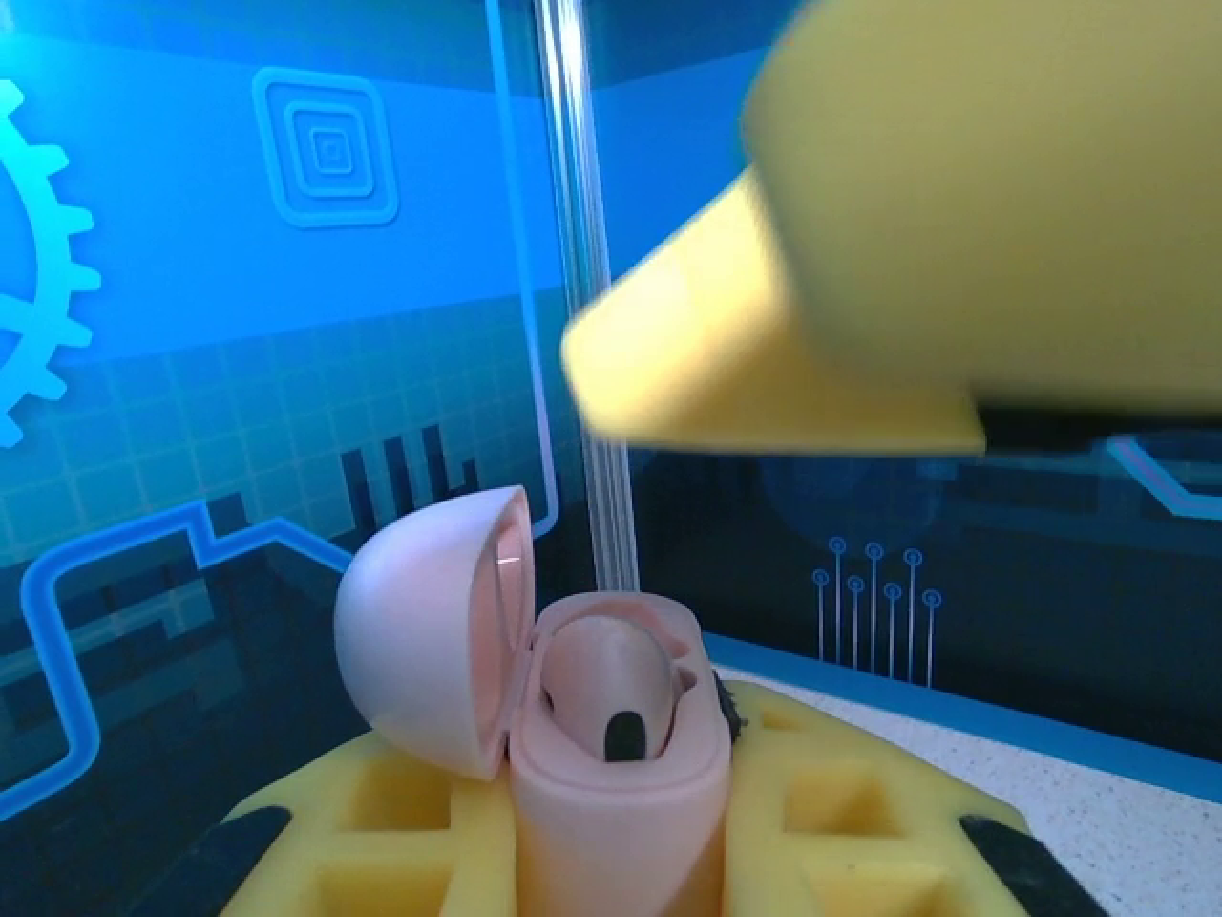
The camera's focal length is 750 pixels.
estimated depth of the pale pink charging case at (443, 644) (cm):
6.8
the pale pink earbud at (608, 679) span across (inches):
0.5
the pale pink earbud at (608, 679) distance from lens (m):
0.074
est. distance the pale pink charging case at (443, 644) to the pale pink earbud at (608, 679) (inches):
0.7
